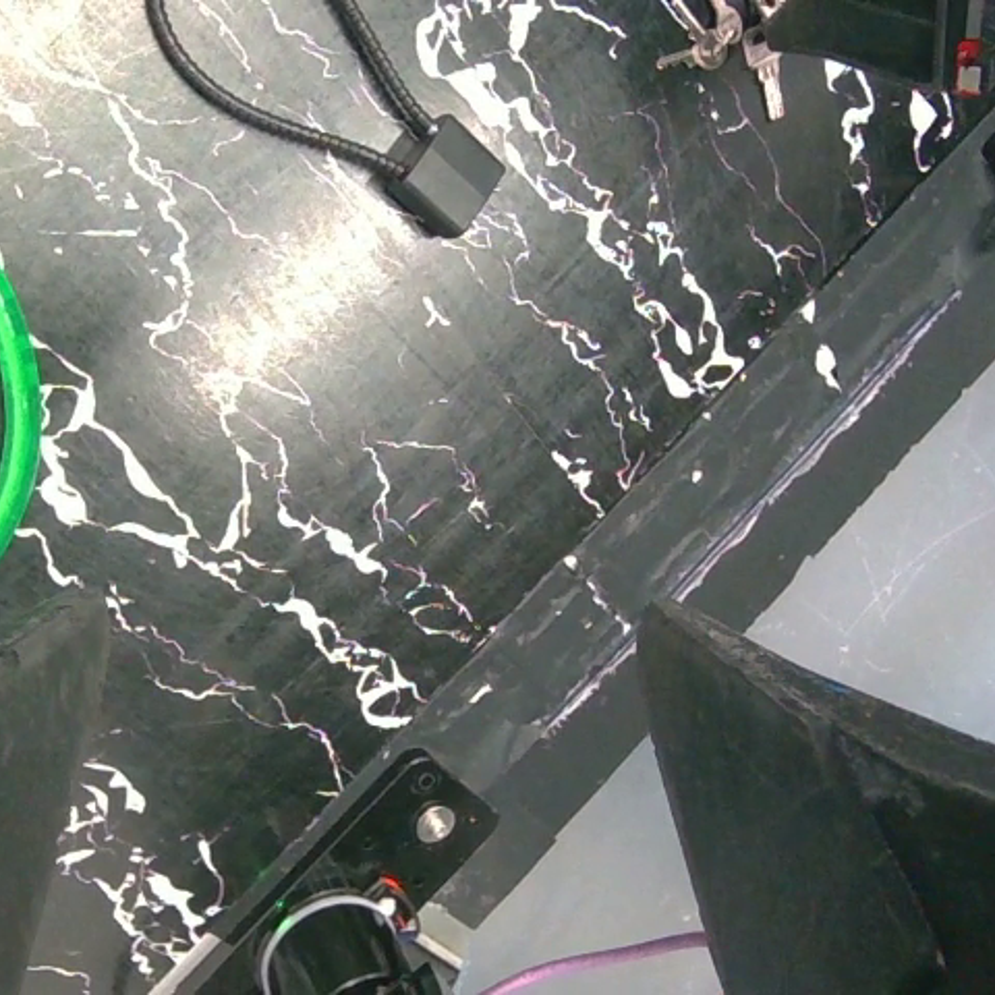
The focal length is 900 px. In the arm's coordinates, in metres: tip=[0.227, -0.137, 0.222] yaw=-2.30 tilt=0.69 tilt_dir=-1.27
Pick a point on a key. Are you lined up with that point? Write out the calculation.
Key: at (761, 61)
Going straight down, the gripper lands at: (155, 399)
Gap right in the picture ≈ 0.265 m
Gap up in the picture ≈ 0.131 m
Picture right, in the arm's axes = (cos(yaw), sin(yaw)) = (cos(-2.30), sin(-2.30)) = (-0.666, -0.746)
Picture up, in the arm's axes = (-sin(yaw), cos(yaw)) = (0.746, -0.666)
Move = gap right × picture right + gap up × picture up = 0.265 × (-0.666, -0.746) + 0.131 × (0.746, -0.666) = (-0.079, -0.285) m
New position = tip + move = (0.227, -0.137) + (-0.079, -0.285) = (0.148, -0.422) m
Distance to move = √((-0.079)² + (-0.285)²) = 0.296 m
Lined up (within 0.02 m)? 0.296 ≥ 0.02, so no
